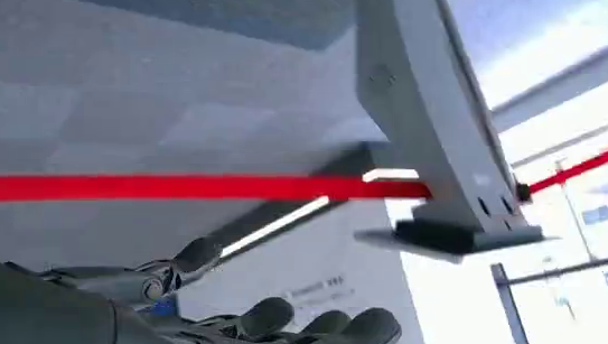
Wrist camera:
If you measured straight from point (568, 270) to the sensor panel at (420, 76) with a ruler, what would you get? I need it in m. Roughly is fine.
2.9
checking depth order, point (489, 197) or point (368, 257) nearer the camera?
point (489, 197)
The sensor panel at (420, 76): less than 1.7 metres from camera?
yes
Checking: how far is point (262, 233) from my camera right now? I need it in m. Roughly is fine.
4.1
